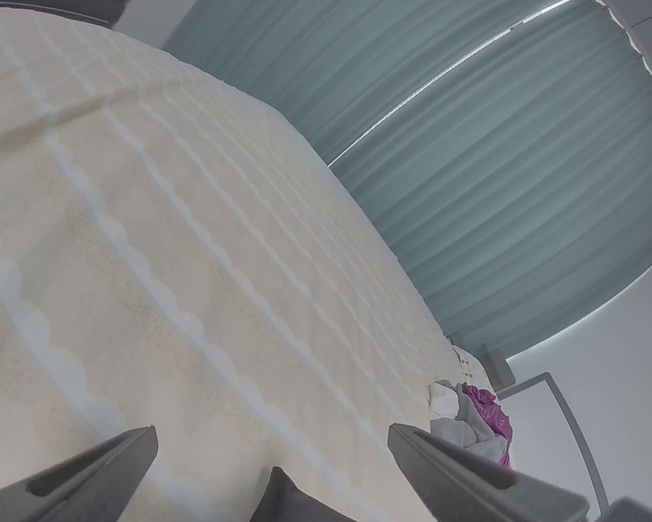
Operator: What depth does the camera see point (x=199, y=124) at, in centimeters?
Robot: Approx. 34.5 centimeters
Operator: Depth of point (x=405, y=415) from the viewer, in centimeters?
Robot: Approx. 33.1 centimeters
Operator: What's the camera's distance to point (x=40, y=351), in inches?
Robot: Approx. 2.5 inches
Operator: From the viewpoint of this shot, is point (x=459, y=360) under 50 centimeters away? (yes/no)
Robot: No
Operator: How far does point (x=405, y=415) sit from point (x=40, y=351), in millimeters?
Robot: Approx. 411 millimeters
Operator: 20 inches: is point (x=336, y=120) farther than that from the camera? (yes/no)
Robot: Yes
